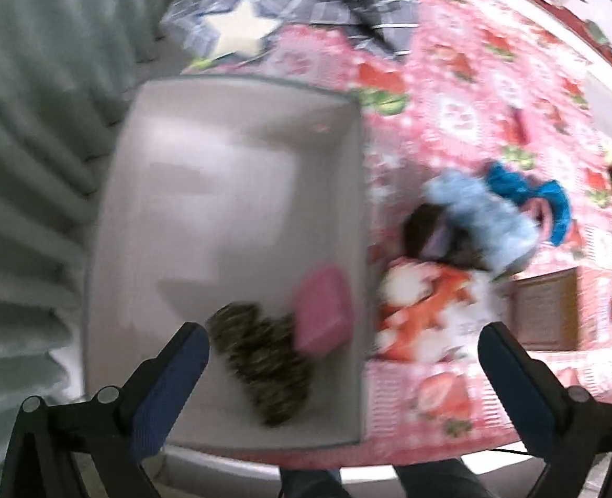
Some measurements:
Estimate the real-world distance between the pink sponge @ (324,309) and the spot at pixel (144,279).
17.8 centimetres
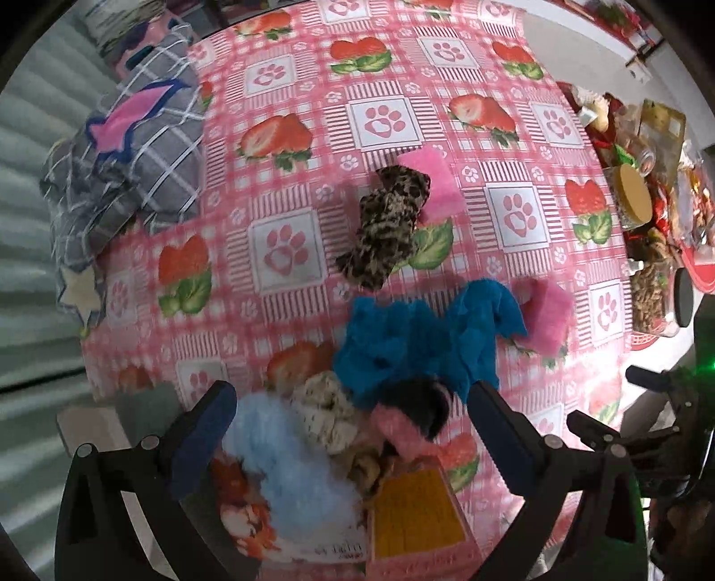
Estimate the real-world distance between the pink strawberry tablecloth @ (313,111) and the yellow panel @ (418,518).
40.2 centimetres
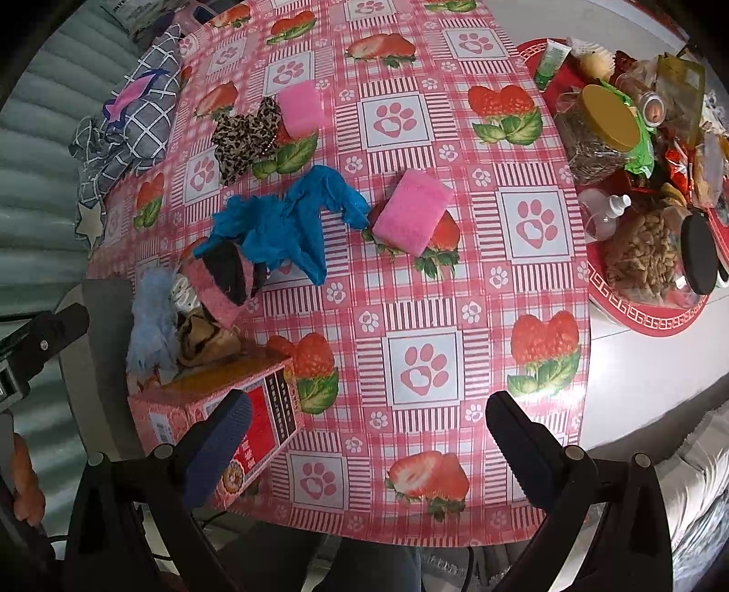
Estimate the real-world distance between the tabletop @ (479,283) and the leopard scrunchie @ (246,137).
26.1 centimetres
